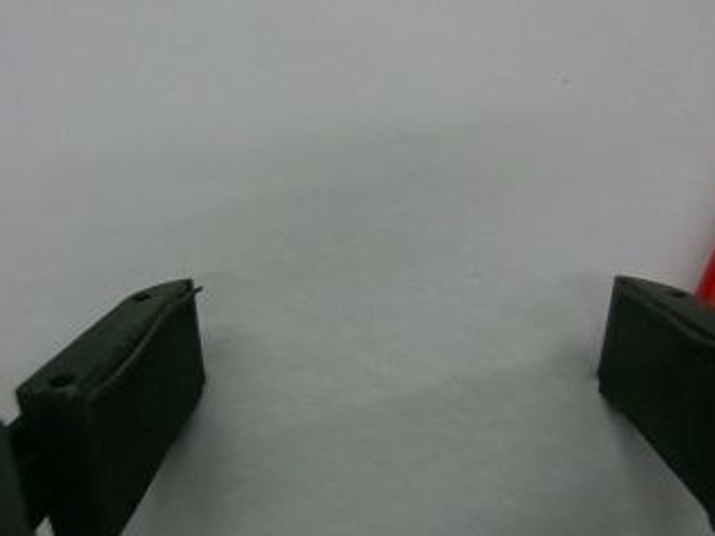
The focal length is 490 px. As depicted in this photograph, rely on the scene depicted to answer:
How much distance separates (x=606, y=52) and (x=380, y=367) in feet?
0.40

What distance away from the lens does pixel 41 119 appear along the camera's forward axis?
13.5 cm

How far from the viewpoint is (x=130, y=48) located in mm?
148

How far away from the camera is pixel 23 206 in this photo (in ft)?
0.40

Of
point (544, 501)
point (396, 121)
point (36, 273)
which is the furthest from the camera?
point (396, 121)

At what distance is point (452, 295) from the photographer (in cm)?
10.9

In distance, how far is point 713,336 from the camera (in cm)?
6.5

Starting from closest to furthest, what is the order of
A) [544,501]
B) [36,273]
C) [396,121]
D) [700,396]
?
1. [700,396]
2. [544,501]
3. [36,273]
4. [396,121]

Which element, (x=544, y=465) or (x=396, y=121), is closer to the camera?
(x=544, y=465)

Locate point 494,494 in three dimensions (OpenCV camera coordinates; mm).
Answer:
(26, 43, 91)

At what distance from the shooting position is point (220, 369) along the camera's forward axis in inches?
4.02

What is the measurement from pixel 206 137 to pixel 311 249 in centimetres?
4.6

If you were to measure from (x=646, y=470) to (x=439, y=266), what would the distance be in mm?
58

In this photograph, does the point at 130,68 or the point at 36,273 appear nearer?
the point at 36,273

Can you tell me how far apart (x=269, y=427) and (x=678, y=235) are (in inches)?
4.15

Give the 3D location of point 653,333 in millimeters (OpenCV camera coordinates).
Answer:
(46, 10, 74)

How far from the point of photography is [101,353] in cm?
6.3

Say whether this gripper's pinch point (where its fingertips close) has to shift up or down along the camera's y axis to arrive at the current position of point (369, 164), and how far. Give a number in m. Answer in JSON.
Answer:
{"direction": "up", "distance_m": 0.035}

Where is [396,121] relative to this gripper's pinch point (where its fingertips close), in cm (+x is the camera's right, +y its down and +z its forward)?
(0.0, -4.8, 2.0)

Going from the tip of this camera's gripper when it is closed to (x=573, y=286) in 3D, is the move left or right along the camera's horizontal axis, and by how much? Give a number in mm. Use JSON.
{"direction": "right", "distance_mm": 38}

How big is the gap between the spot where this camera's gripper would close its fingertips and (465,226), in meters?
0.02

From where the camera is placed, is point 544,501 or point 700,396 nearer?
point 700,396

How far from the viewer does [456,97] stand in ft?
0.45

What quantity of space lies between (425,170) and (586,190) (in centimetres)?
4.1

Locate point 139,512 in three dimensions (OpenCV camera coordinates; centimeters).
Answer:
(-4.0, 4.5, 9.0)

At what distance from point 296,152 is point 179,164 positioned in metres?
0.03

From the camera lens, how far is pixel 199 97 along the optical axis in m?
0.14
